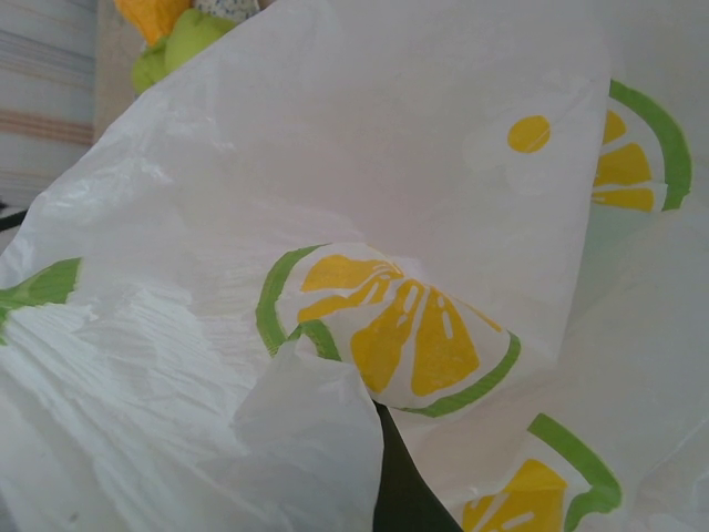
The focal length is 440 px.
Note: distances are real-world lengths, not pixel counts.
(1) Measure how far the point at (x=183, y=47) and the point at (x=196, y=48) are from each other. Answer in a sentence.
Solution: I'd say 1.3 cm.
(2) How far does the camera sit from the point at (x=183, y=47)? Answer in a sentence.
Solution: Its depth is about 32.8 cm.
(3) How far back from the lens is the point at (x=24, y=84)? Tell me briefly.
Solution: About 62.3 cm from the camera.
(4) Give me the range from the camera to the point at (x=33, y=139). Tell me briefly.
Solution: About 64.1 cm from the camera.
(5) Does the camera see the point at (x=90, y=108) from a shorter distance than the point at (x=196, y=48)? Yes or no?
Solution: No
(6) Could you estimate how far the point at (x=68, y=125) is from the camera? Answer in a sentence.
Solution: It's about 66.9 cm away.
